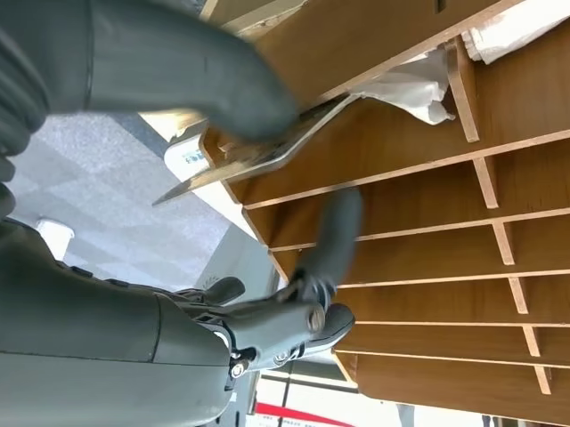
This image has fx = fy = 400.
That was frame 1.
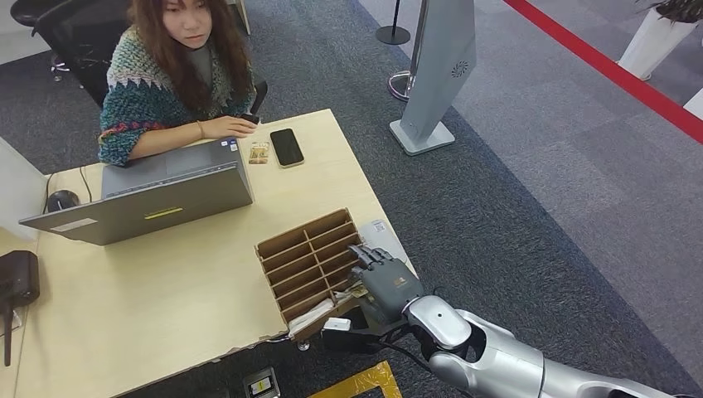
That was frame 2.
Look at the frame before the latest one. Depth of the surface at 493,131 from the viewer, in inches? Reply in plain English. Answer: Roughly 4.5 inches.
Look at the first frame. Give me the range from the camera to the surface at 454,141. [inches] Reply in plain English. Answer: I'd say 4.7 inches.
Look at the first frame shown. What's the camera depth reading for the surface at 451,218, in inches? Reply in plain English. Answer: Its depth is about 5.3 inches.
